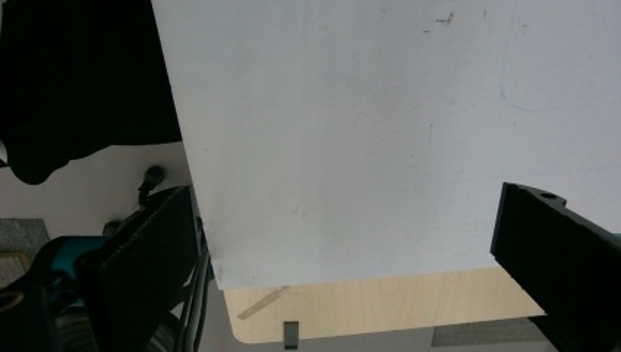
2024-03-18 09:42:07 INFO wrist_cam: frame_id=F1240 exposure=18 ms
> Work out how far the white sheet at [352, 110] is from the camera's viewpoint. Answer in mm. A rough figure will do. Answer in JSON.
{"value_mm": 298}
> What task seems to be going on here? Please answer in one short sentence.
No clear task is under way; the open gripper is just held over a mostly bare surface.
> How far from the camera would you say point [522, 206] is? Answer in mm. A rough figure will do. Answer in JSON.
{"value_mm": 88}
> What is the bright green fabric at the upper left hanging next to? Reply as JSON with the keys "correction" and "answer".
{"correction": "The fabric at the upper left is black, not bright green.", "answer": "It is next to the edge of the large white surface."}
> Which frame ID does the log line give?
The log line gives the frame ID F1240.
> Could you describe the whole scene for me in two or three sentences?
The view looks down past two dark gripper fingers at a large white surface with a few small marks on it. A strip of light wood shows along its lower edge, and there is black fabric at the upper left. Some dark cables and a grey floor can be seen around the edges.
